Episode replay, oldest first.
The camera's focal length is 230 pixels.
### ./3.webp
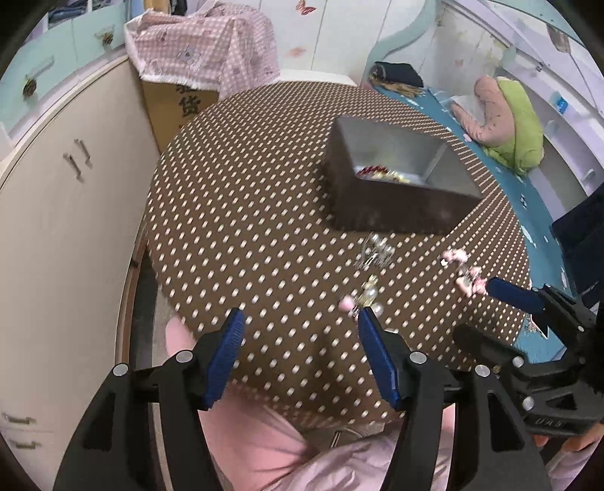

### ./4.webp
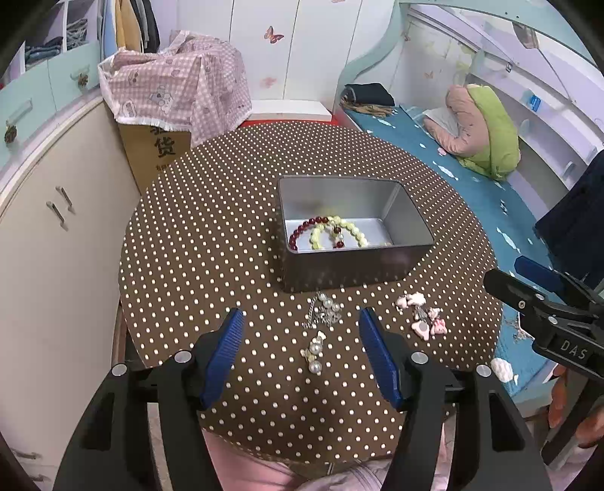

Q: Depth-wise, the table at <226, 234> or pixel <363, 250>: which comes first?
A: pixel <363, 250>
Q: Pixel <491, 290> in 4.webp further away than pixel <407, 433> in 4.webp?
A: yes
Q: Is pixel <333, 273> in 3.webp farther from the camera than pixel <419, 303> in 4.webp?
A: no
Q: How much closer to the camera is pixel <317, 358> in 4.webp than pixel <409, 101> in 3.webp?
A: 0.923 m
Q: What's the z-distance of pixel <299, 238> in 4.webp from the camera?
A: 0.264 m
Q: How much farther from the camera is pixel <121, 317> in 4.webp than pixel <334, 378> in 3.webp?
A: 0.622 m
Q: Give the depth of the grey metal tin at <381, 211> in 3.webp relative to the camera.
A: 0.187 m
